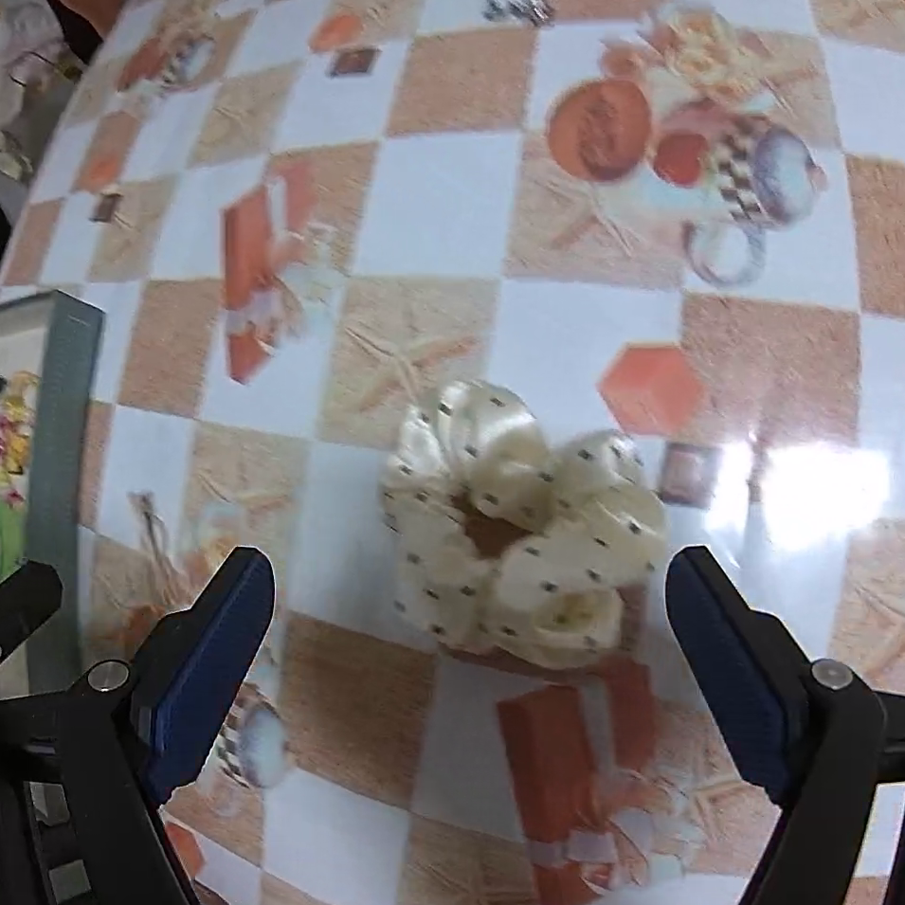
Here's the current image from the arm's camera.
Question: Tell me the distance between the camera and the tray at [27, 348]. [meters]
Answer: 0.295

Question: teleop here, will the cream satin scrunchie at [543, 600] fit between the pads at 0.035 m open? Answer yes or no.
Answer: No

